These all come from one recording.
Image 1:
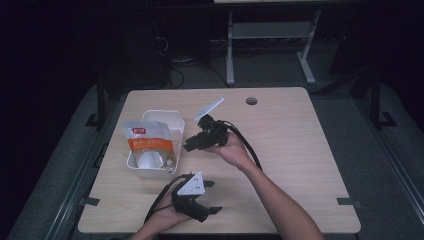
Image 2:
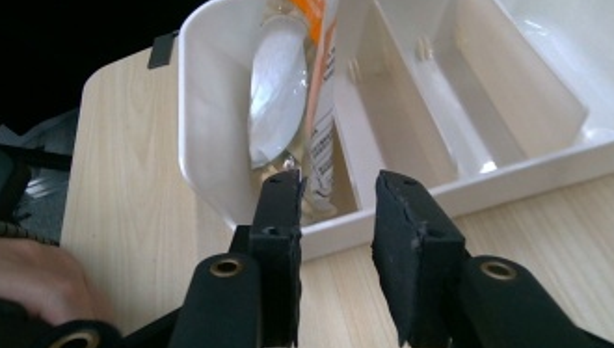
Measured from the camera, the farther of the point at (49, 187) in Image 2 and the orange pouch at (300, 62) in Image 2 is the point at (49, 187) in Image 2.
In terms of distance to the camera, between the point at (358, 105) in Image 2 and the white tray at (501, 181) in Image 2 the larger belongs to the point at (358, 105) in Image 2.
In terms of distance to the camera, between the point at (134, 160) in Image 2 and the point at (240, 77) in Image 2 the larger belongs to the point at (134, 160) in Image 2.
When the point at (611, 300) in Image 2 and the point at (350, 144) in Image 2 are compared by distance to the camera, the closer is the point at (611, 300) in Image 2.
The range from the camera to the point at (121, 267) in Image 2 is 269 millimeters.
